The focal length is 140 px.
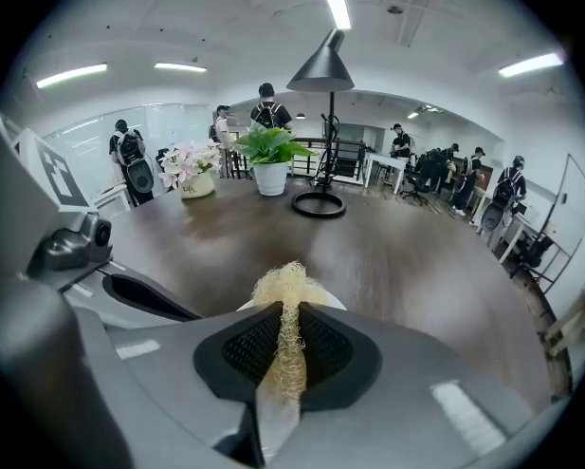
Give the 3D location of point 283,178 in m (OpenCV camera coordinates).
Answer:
(-0.028, -0.162, 0.404)

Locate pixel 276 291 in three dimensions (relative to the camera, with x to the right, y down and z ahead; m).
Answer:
(-0.013, 0.048, 0.114)

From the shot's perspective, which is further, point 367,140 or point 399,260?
point 367,140

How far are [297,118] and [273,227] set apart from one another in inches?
176.72

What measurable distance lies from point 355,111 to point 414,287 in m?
4.514

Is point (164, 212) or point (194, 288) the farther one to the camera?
point (164, 212)

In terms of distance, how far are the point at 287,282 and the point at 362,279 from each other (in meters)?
0.116

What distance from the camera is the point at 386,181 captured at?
3.228 metres

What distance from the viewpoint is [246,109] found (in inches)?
130.85

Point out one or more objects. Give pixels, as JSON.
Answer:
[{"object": "plate", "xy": [332, 301]}]

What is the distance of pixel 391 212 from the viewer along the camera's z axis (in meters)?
0.342

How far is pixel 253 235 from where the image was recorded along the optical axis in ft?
0.831

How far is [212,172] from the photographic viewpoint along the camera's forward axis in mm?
443

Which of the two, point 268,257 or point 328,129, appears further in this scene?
point 328,129

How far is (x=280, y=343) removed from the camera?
0.319 ft

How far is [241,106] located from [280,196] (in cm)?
482.6

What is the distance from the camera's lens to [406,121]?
8.367ft

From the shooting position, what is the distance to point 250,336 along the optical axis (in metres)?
0.067
